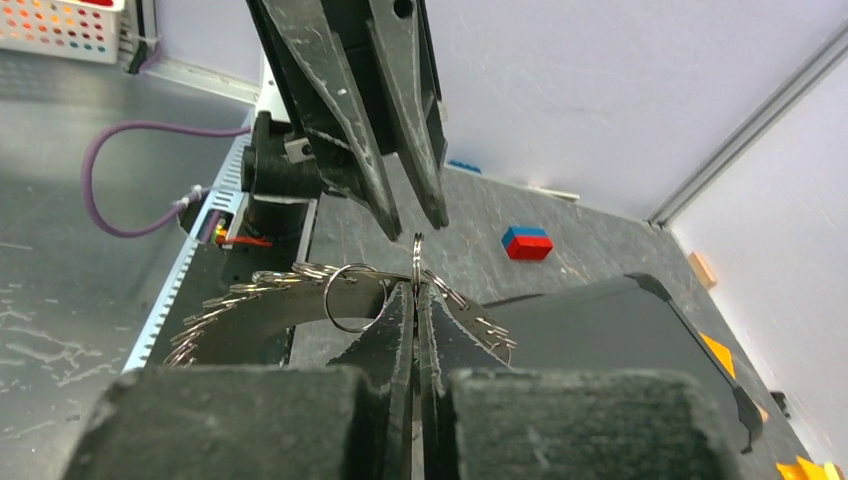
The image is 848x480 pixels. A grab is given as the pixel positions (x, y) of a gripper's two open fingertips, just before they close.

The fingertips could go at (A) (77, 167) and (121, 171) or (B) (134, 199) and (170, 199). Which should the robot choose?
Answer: A

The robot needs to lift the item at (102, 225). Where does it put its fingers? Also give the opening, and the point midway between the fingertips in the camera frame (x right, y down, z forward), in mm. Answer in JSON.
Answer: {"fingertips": [[68, 165], [129, 177]], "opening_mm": 46, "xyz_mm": [-278, -60, 370]}

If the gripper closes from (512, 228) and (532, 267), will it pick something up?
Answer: Yes

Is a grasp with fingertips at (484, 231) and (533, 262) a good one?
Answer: No

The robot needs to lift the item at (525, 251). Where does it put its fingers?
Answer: [[496, 225], [522, 268]]

